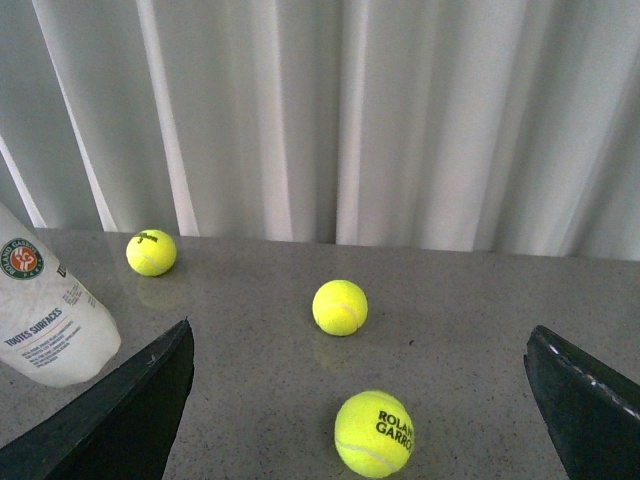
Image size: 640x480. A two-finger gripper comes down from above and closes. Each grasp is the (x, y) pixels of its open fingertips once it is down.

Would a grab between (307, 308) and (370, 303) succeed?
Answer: Yes

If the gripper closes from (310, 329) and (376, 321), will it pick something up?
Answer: No

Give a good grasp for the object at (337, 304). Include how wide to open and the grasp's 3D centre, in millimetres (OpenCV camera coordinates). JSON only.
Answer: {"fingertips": [[303, 312], [376, 309]], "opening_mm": 89, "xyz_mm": [24, 81, 488]}

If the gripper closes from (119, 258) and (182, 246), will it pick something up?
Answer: Yes

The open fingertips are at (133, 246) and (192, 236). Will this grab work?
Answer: No

